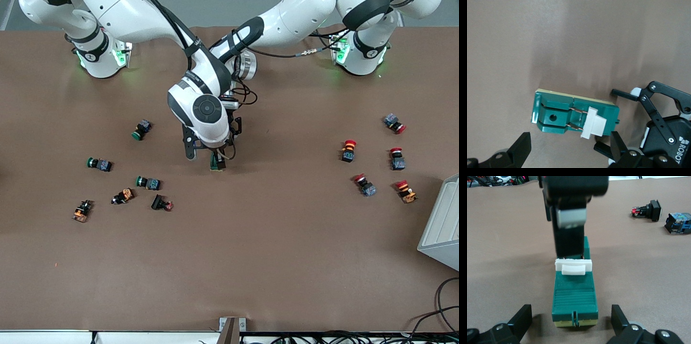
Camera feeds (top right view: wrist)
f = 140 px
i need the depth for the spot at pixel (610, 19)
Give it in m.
0.197 m
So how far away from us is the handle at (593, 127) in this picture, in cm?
16.4 cm
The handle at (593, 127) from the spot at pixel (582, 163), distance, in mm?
106 mm
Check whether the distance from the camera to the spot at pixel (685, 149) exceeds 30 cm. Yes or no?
No
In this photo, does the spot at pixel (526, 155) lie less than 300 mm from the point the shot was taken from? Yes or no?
Yes
